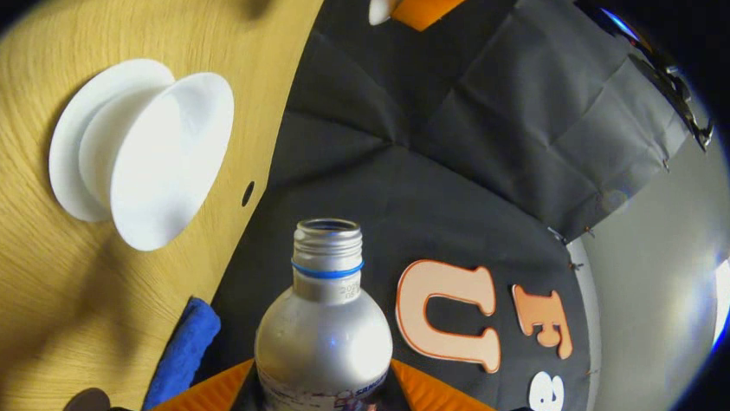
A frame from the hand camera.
### What's the length of the vector from point (359,115) to point (390,278) (centimeters)?
51.6 cm

### Can you estimate how far point (500,299) is from point (464,399) (centimeters)?
72.1 cm

### What depth would a depth sensor at the camera report for point (396,287) (centimeters)?
57.2 cm

### Depth to point (440,163), please. (in centimeters)
91.0 cm

### How much farther from the viewer is point (500,299) than point (390,278) (centimeters)?
9.9 cm

